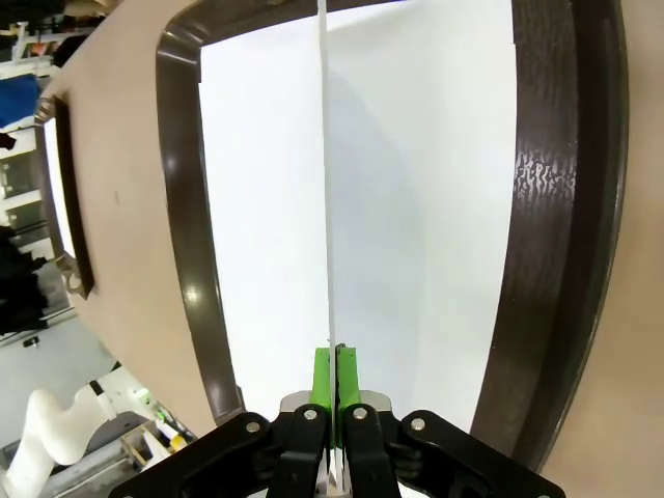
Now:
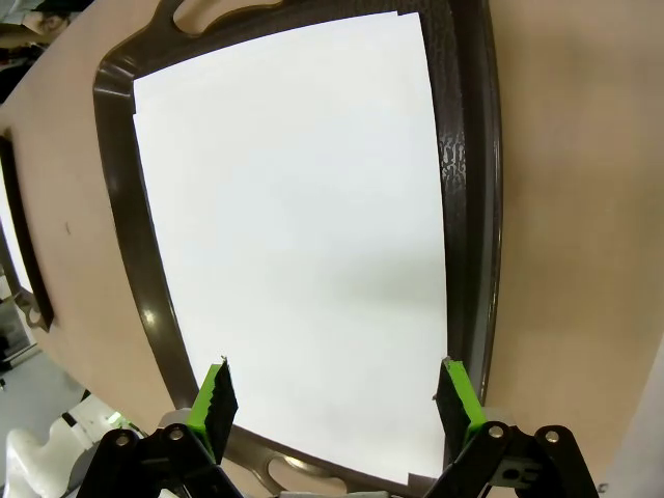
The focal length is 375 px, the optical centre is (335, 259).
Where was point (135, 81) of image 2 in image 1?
[203, 48]
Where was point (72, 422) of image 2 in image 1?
[99, 391]
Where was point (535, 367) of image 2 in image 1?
[608, 412]
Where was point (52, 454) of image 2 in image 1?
[74, 421]
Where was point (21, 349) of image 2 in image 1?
[59, 310]
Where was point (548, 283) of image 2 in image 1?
[641, 323]
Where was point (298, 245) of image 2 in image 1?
[371, 245]
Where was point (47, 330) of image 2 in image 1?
[85, 297]
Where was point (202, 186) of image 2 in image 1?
[268, 168]
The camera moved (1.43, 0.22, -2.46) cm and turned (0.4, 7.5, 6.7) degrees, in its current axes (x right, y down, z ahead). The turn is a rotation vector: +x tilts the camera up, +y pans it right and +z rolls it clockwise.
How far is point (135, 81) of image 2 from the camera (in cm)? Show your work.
Same point in image 1: (203, 48)
Lens distortion: too large to triangulate
Depth by eye ~ 23.8 cm
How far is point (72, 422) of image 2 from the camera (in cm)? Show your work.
Same point in image 1: (99, 391)
Lens distortion: too large to triangulate
Depth by eye ~ 72.6 cm
